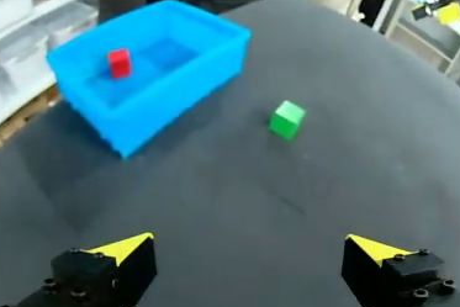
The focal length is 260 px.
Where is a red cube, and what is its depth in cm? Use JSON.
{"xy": [119, 57], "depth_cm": 31.1}
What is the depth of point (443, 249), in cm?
25.3
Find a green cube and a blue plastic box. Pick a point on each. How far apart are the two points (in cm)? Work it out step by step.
Green cube: at (289, 117), depth ~ 30.3 cm
Blue plastic box: at (186, 51), depth ~ 39.6 cm
Difference across the image ~ 19.0 cm
Depth difference = 39.6 - 30.3 = 9.3 cm
Distance = sqrt(difference across the image**2 + depth difference**2) = sqrt(19.0**2 + 9.3**2) = 21.2 cm
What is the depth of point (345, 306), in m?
0.20
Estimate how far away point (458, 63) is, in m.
1.93
